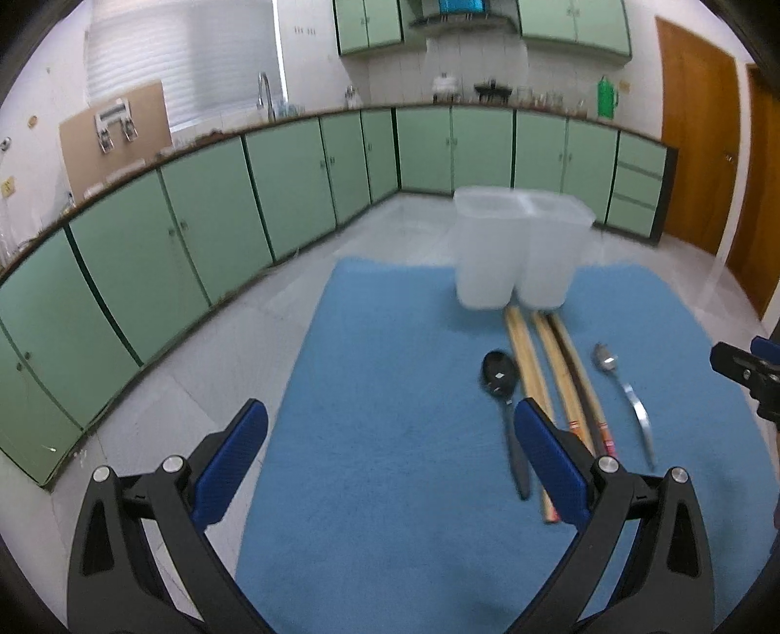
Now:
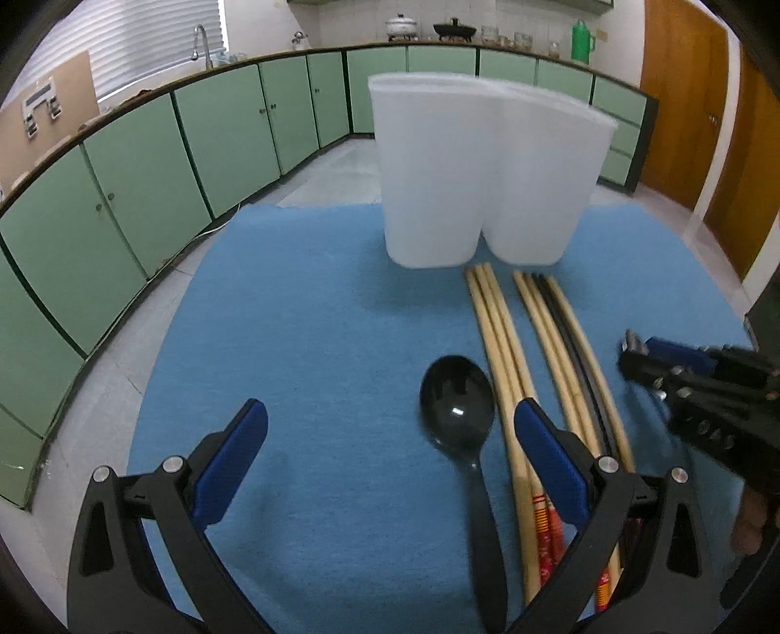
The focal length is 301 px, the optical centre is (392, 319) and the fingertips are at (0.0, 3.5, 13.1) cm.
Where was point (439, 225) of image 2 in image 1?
[491, 284]
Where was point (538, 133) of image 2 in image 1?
[548, 234]
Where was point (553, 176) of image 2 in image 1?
[556, 256]
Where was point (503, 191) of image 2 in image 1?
[527, 264]
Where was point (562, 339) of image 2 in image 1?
[561, 354]
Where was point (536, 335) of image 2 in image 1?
[545, 353]
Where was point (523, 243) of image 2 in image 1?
[538, 295]
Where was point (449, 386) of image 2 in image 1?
[493, 362]
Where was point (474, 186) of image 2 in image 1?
[511, 263]
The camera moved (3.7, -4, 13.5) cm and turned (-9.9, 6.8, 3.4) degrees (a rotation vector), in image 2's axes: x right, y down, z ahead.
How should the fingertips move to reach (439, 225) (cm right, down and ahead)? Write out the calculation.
In image 1: (491, 284)
Lens distortion: too large to triangulate
Estimated depth: about 17.3 cm
Right of the camera: about 2.9 cm
Down from the camera: about -5.7 cm
Offset = (right, down, depth) - fingertips = (2.9, -5.7, 17.3) - (0.0, 3.5, 13.1) = (2.9, -9.2, 4.2) cm
Is that point where the fingertips would close? no
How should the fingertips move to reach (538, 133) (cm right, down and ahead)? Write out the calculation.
In image 1: (548, 234)
Lens distortion: too large to triangulate
Estimated depth: about 12.4 cm
Right of the camera: about 7.9 cm
Down from the camera: about -10.0 cm
Offset = (right, down, depth) - fingertips = (7.9, -10.0, 12.4) - (0.0, 3.5, 13.1) = (7.9, -13.5, -0.7) cm
Is that point where the fingertips would close? no
